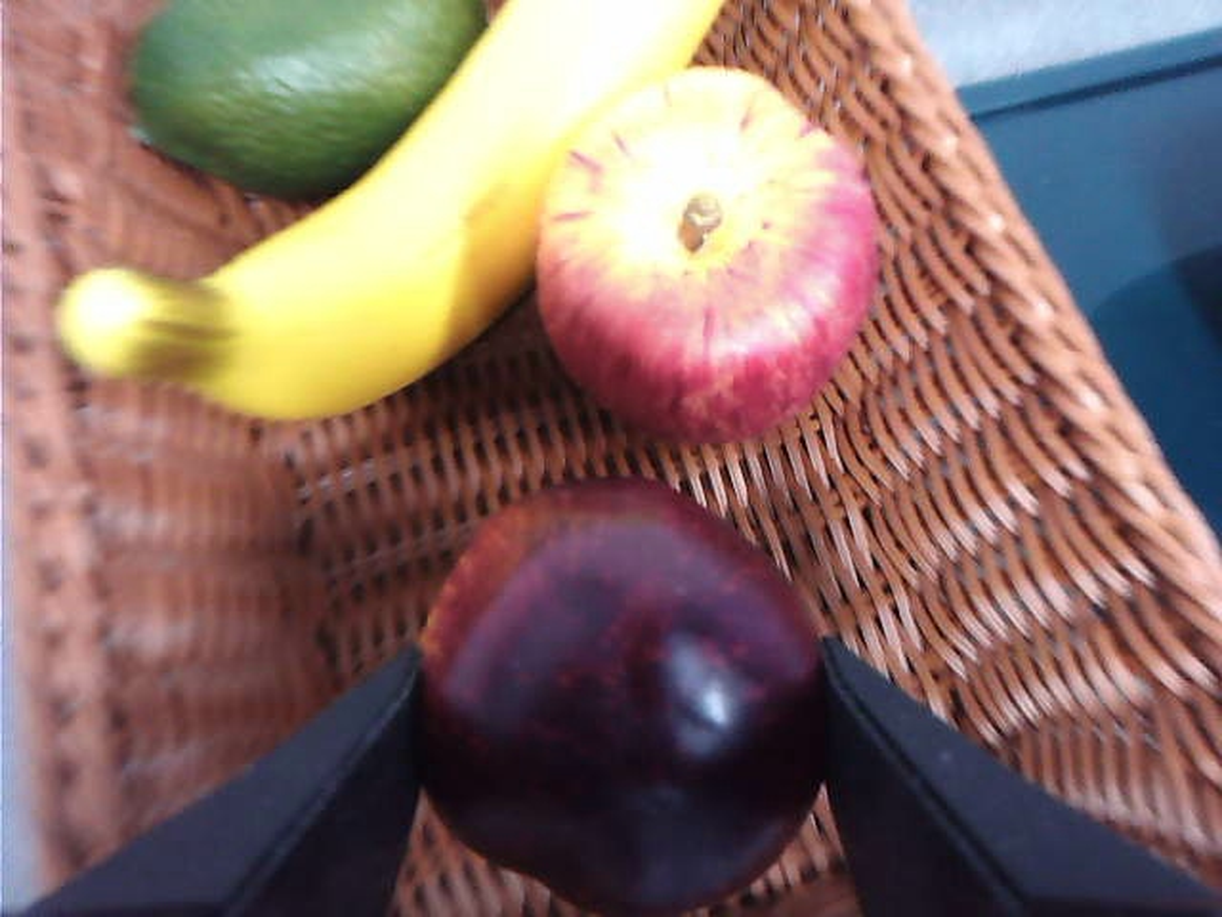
Camera's view: is rightward or leftward the way to push the apple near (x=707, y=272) so it ends up touching the green fruit near (x=281, y=96)?
leftward
Copying the photo's arrangement of the green fruit near (x=281, y=96) and the apple onto a shelf, which side would the green fruit near (x=281, y=96) occupy, left or right?
left
Would the right arm have the shorter reach to the wicker basket near (x=974, y=511), if arms stood at the photo's left and right edges?
yes
